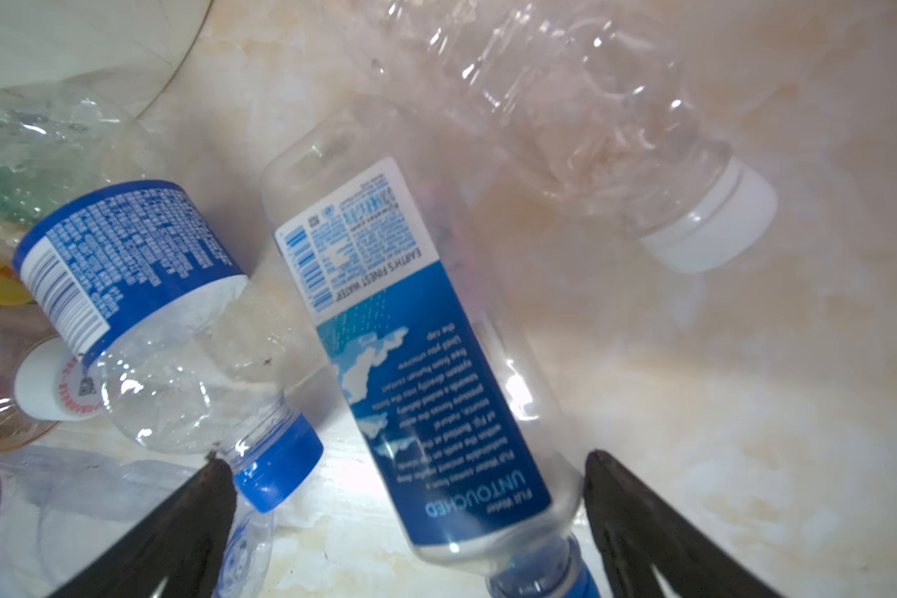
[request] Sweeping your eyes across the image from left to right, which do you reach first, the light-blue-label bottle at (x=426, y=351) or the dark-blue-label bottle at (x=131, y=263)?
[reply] The dark-blue-label bottle.
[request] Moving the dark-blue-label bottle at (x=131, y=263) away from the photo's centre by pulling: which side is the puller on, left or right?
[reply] Left.
